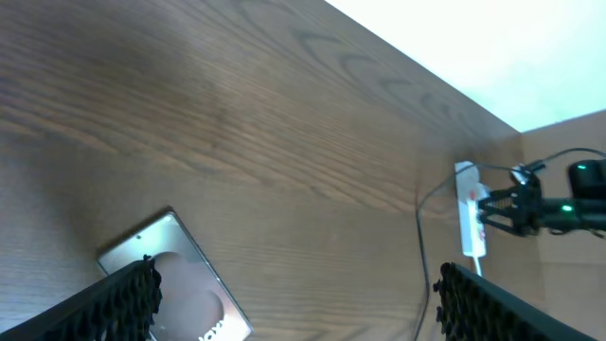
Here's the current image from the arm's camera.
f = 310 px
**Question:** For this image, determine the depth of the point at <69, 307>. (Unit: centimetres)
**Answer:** Maybe 6.6 cm.

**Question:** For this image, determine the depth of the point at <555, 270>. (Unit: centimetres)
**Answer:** Maybe 89.1 cm.

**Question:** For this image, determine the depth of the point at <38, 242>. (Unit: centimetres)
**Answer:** Maybe 25.8 cm.

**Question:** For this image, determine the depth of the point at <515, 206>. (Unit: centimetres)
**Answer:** Maybe 55.4 cm.

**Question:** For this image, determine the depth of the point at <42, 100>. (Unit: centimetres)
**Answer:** Maybe 27.9 cm.

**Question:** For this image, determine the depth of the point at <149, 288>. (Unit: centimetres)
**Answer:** Maybe 9.5 cm.

